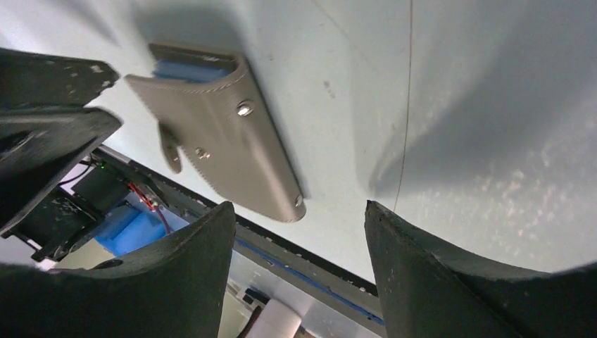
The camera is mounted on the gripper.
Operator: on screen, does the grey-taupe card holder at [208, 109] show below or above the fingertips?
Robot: above
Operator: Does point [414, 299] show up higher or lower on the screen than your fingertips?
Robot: lower
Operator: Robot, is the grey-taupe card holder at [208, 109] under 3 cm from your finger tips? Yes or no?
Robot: no
